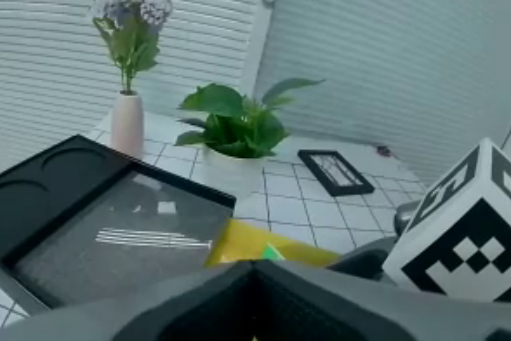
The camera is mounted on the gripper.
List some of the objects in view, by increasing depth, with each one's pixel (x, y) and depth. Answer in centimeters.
- green potted plant: [237, 133]; 36.1 cm
- pink flower vase: [127, 126]; 41.3 cm
- black picture frame: [364, 187]; 51.9 cm

